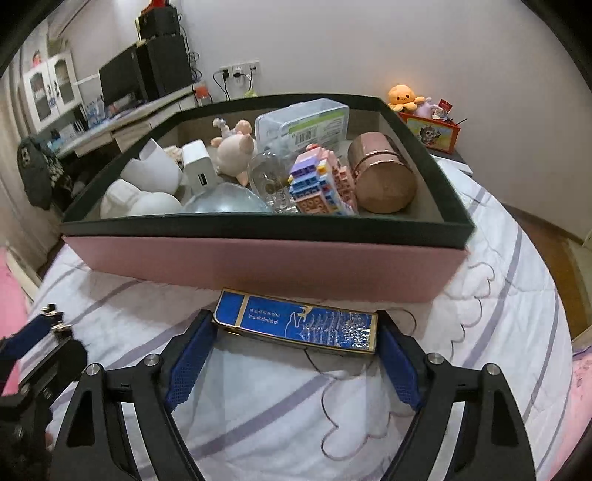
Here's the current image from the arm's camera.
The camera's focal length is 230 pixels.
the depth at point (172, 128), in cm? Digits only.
25.1
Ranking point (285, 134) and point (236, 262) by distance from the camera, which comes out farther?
point (285, 134)
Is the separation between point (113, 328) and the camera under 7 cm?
No
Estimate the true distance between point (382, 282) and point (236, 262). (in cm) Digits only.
7.0
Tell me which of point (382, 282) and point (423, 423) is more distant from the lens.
point (382, 282)
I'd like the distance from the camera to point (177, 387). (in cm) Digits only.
6.6
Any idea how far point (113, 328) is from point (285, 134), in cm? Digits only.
18.3
